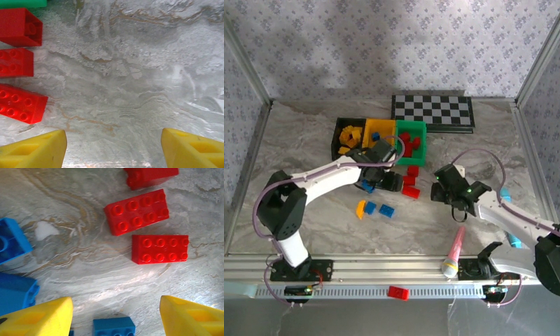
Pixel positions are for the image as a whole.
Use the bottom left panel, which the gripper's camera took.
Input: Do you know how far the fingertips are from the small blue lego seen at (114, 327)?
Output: 8.0 cm
